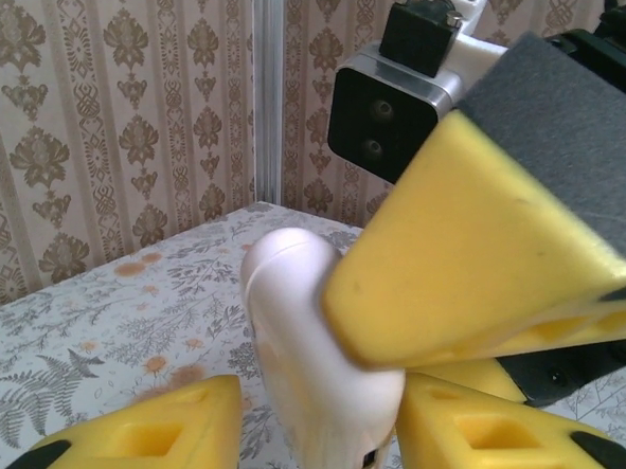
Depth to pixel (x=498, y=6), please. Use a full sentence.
Pixel (x=498, y=6) appears at a camera distance of 57.1 centimetres.
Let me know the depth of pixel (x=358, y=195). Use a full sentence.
The distance from the camera to pixel (x=358, y=195) comes out to 79.4 centimetres.
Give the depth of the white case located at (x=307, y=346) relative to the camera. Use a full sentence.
In camera coordinates, the white case located at (x=307, y=346) has a depth of 6.9 centimetres.
